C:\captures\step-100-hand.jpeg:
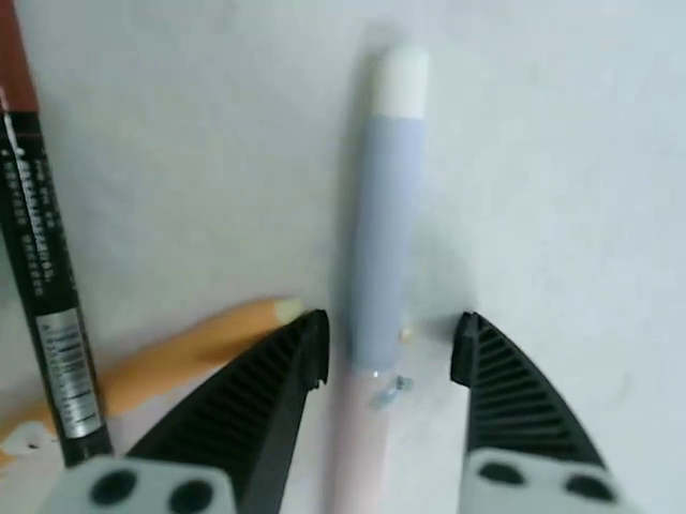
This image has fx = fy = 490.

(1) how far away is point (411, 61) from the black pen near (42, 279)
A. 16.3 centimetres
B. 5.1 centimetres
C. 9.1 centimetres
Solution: C
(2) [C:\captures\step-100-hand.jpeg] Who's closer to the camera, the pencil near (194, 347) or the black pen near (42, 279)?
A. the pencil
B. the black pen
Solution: B
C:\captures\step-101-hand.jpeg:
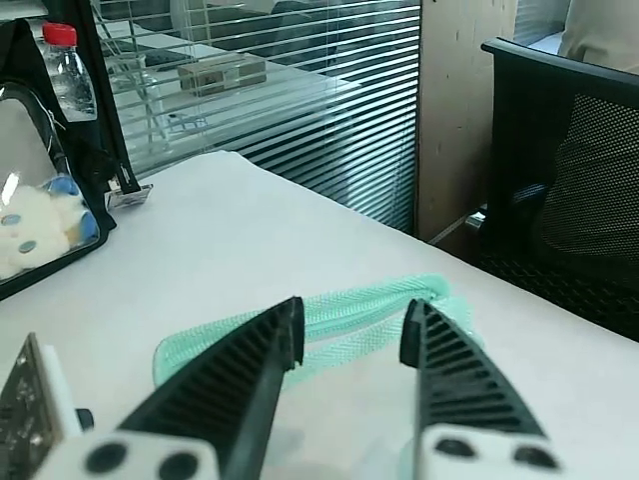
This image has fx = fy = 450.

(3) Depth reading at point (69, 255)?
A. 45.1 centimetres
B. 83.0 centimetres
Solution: A
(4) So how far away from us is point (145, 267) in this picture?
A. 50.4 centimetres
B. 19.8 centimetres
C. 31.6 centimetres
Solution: A
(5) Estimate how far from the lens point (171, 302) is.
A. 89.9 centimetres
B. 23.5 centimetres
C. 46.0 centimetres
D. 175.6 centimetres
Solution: C
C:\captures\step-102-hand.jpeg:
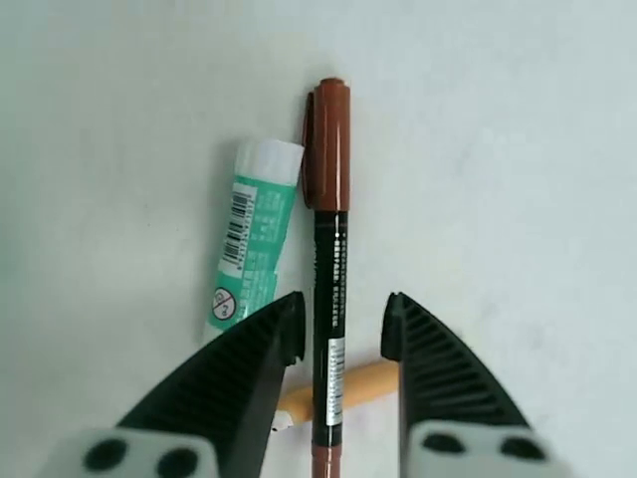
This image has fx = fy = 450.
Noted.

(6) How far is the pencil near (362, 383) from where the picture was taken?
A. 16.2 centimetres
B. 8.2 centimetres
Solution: A
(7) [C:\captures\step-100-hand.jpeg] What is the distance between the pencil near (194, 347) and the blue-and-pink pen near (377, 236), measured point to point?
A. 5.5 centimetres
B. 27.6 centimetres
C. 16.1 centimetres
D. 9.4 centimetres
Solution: A
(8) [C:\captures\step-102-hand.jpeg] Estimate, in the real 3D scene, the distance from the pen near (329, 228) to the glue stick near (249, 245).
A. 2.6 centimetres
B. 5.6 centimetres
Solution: A
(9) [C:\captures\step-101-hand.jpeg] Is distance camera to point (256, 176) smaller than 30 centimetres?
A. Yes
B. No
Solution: B
